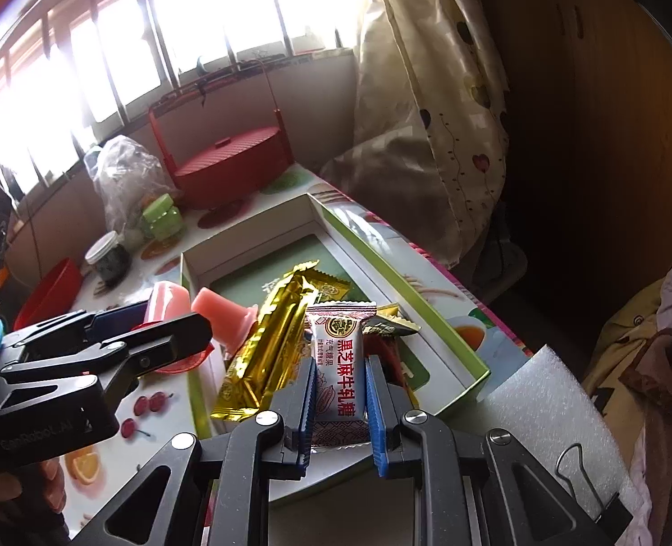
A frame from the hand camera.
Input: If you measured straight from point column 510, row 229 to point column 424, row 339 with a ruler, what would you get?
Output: 70.1 centimeters.
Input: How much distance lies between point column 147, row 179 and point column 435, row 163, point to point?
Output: 55.3 centimeters.
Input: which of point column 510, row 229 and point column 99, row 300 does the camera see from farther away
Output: Point column 510, row 229.
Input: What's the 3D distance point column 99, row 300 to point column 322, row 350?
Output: 41.2 centimeters.
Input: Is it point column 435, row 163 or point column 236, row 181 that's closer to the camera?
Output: Point column 236, row 181.
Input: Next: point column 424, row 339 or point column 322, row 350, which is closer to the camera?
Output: Point column 322, row 350.
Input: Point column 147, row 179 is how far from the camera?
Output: 39.0 centimeters.
